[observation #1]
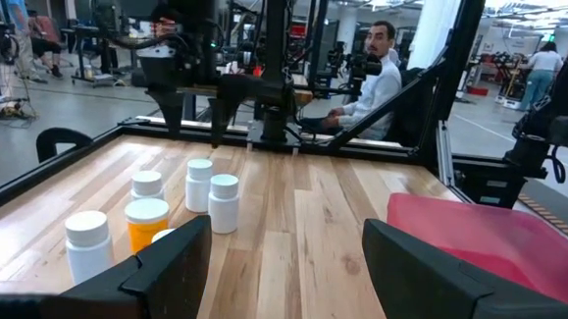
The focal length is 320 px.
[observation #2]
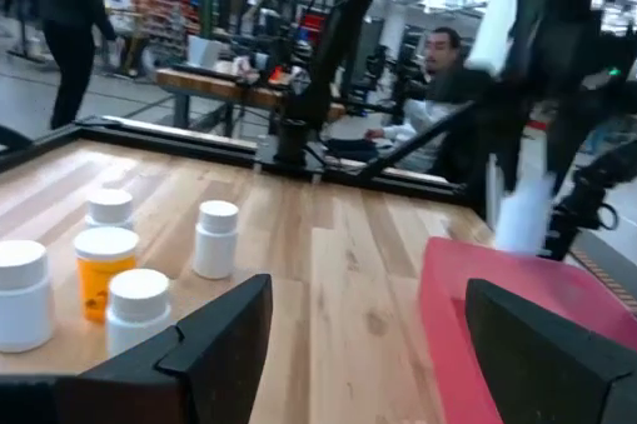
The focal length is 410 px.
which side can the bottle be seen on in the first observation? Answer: left
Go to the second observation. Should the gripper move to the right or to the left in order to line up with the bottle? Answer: left
